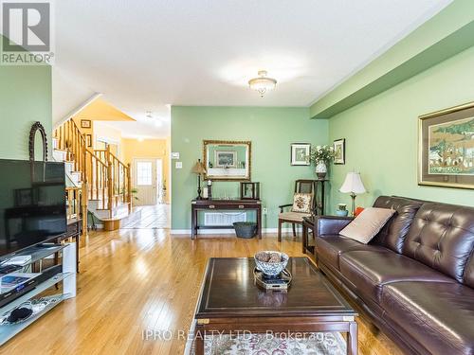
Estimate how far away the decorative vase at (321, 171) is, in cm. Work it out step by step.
Edges: (321, 160), (321, 180)
Real span ≈ 36.4 cm
Span in the image = 180 − 160 = 20 px
Focal length ≈ 270 px
Distance = focal length × real span / span in the image = 270 × 36.4 / 20 = 491.4 cm
